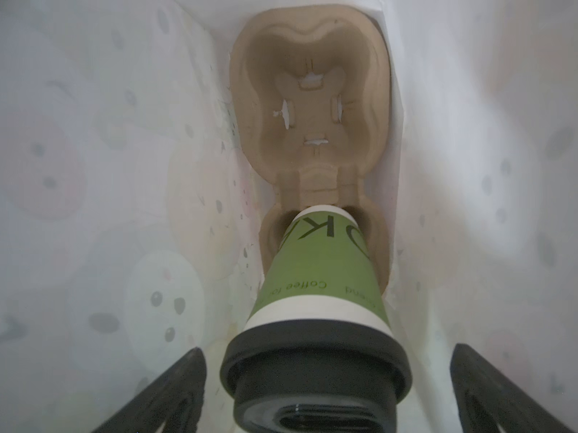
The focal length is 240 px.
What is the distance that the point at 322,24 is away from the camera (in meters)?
0.162

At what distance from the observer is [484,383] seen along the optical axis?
68mm

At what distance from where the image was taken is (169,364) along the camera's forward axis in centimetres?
15.5

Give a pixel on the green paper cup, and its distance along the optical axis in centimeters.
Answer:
(319, 270), 11.4 centimeters

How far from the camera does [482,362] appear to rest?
76 millimetres

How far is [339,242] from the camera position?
0.137m

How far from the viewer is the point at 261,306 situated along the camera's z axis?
10.9 centimetres

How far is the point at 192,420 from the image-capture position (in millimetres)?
87

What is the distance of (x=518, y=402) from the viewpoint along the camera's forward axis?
6.0cm

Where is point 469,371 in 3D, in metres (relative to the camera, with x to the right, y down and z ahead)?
(0.060, 0.048, 0.075)

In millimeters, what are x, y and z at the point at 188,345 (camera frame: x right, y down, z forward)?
(-67, 82, 168)
